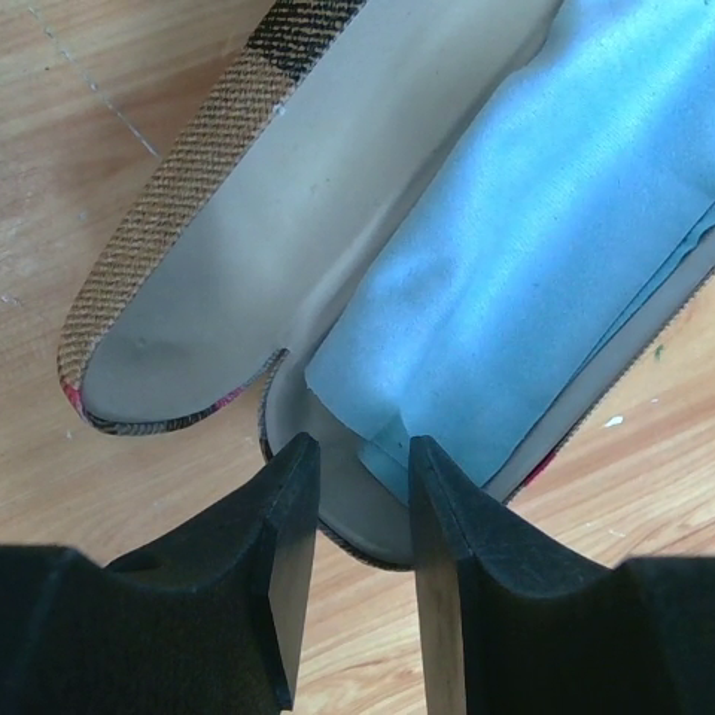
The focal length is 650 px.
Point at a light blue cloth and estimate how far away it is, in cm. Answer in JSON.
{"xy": [620, 142], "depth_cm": 14.0}
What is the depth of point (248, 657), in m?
0.065
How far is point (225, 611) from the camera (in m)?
0.056
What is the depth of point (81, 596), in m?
0.035
